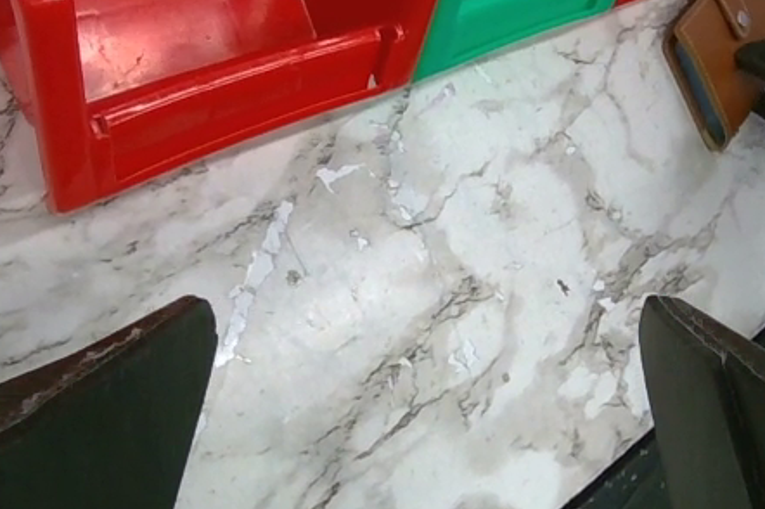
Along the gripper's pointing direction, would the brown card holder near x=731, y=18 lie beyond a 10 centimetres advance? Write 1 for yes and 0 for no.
1
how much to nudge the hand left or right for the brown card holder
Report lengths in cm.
Right 16.2 centimetres.
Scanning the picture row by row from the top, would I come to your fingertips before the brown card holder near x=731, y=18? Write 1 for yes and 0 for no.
0.
